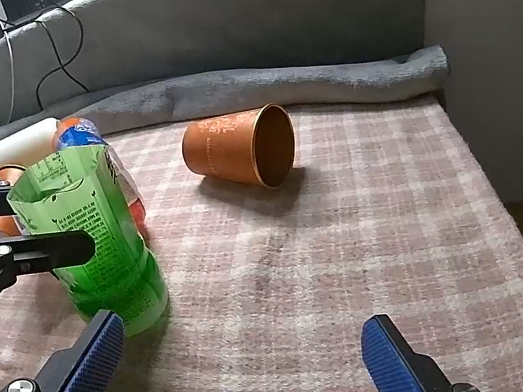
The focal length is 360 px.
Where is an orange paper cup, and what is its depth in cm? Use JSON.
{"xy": [240, 144], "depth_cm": 28.4}
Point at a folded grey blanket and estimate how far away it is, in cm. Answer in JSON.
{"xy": [267, 86], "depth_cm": 40.7}
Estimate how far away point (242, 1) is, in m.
0.39
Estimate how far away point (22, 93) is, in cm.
51.5
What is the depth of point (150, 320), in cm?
22.6
